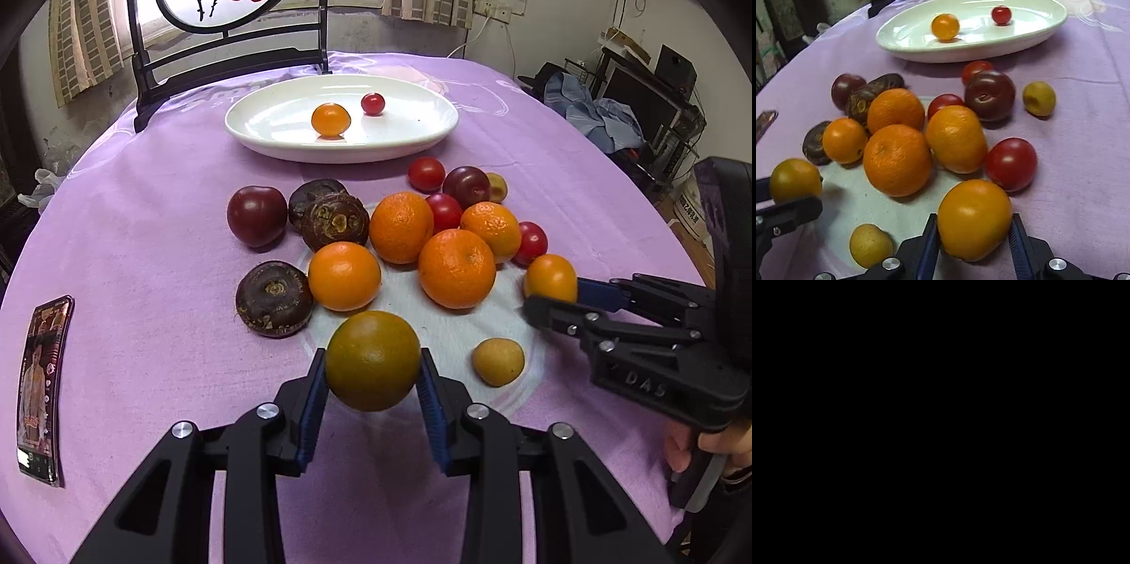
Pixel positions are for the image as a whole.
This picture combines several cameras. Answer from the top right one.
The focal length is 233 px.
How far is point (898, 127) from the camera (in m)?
0.137
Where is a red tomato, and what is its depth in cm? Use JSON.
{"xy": [1010, 164], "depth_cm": 12.5}
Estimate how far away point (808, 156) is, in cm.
17.2
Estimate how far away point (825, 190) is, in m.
0.162
